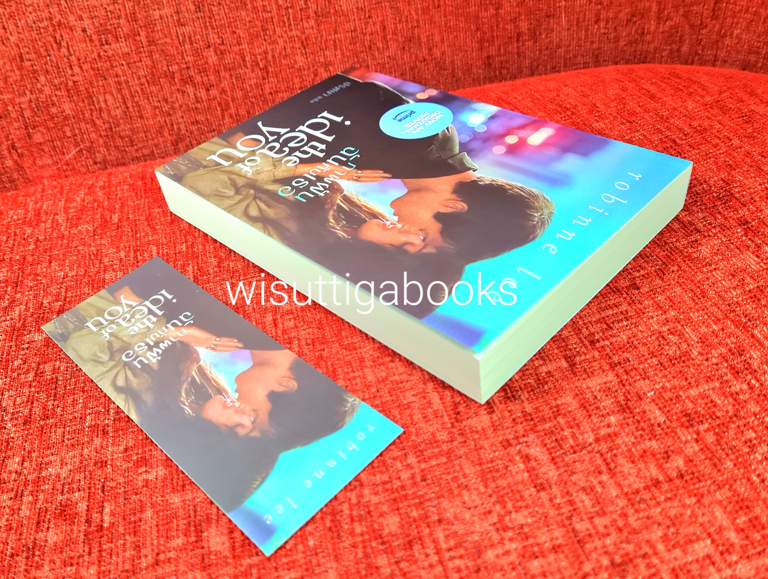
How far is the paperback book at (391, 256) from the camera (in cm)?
27.8
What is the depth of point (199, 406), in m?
0.215
